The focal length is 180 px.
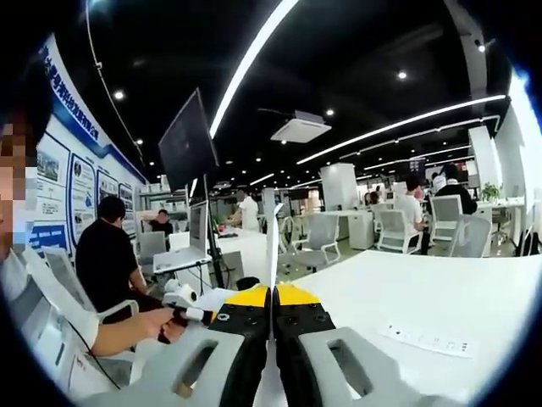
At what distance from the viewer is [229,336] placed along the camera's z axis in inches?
2.40

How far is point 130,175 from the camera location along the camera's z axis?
3.28m

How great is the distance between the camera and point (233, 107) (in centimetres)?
279.9

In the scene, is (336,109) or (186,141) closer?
(186,141)

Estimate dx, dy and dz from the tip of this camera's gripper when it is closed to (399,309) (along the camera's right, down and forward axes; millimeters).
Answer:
(358, 242, 222)

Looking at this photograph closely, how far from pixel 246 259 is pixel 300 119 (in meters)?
2.43

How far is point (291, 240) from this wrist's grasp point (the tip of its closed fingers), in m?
2.55

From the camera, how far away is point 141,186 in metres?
4.16

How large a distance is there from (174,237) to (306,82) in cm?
282.6

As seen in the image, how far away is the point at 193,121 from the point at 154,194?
4698 millimetres

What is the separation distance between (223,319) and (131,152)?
478.3 cm

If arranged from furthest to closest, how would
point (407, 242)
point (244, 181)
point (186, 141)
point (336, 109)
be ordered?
point (244, 181)
point (336, 109)
point (407, 242)
point (186, 141)

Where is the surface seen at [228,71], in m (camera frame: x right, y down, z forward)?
(-0.588, -1.829, 1.876)

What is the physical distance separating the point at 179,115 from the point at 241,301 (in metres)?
0.90

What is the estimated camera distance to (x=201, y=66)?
5.505 feet

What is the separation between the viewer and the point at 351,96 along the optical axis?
2533 mm

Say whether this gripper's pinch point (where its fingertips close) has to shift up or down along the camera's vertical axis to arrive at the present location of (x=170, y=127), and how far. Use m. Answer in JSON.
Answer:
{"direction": "up", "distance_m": 0.484}

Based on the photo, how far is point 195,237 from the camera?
867mm

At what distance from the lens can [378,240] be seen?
3207 mm

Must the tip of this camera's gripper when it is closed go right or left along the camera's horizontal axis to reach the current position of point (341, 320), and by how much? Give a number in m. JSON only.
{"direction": "right", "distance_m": 0.182}

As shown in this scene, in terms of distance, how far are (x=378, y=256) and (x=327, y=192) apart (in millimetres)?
4855

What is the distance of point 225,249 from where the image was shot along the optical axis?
76.66 inches

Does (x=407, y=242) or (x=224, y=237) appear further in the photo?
(x=224, y=237)

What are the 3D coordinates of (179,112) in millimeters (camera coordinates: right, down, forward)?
(-444, -454, 698)

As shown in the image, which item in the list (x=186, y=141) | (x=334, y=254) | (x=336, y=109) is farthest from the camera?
(x=336, y=109)

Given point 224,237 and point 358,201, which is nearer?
point 224,237

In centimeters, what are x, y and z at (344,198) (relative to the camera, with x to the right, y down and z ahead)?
(225.6, -21.8, 520.5)
